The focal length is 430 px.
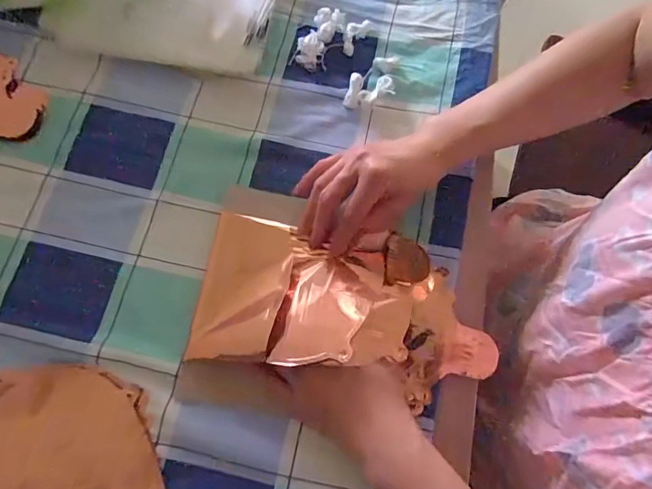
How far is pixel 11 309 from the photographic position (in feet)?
1.194

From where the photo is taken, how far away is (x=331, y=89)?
17.49 inches

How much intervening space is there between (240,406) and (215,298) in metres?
0.090

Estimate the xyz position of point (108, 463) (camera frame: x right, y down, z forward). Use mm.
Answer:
(-168, 170, 334)

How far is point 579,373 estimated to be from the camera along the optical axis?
12.59 inches

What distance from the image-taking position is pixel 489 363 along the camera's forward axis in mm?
360

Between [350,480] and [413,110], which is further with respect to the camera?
[413,110]

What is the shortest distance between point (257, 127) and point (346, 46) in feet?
0.427

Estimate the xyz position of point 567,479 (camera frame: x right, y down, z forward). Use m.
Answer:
(0.173, 0.168, 0.309)

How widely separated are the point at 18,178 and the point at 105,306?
0.511ft

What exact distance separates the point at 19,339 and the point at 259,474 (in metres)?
0.225

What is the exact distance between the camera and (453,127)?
38.3 centimetres

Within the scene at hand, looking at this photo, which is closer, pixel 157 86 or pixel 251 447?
pixel 251 447

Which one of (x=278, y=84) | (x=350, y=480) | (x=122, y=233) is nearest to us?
(x=350, y=480)

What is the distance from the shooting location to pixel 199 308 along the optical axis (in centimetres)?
36.8

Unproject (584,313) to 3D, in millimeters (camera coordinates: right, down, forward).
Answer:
(190, 51, 317)

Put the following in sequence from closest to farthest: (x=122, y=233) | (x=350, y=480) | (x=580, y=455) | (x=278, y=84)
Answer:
(x=580, y=455)
(x=350, y=480)
(x=122, y=233)
(x=278, y=84)

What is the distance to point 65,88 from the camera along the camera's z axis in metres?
0.432

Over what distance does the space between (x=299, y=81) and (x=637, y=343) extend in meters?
0.363

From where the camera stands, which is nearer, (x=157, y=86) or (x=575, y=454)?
(x=575, y=454)

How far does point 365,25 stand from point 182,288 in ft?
1.079

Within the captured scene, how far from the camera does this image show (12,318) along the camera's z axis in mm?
361

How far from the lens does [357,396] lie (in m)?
0.349
